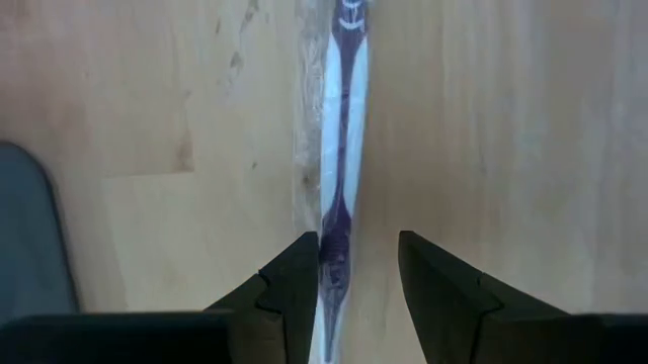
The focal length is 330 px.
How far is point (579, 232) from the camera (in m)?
0.103
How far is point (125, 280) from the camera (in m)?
0.145
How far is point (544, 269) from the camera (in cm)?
10.7
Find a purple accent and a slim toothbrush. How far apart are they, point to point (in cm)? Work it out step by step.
Purple accent: pixel (329, 293), depth ≈ 12.3 cm
Slim toothbrush: pixel (347, 54), depth ≈ 10.4 cm
Gap in the image plane ≈ 8.3 cm
Depth gap = 12.3 - 10.4 = 1.9 cm
Straight-line distance = √(gap in the image plane² + depth gap²) = √(8.3² + 1.9²) = 8.5 cm
